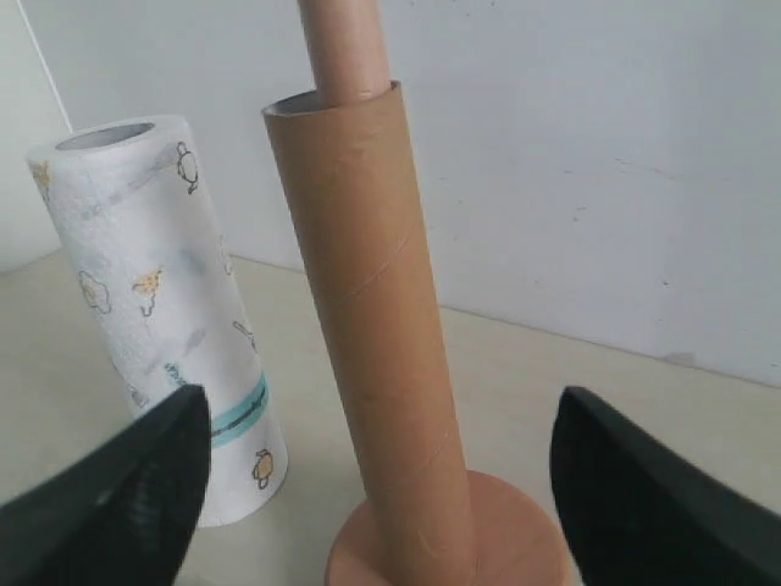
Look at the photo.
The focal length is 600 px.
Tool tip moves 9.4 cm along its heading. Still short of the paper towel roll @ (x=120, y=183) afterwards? yes
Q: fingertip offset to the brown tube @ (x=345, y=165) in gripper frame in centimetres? That's 1.2 cm to the left, 3.5 cm up and 9.4 cm forward.
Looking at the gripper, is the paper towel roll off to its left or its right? Looks like left.
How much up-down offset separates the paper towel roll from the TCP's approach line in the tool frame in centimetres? Estimate: 0.7 cm up.
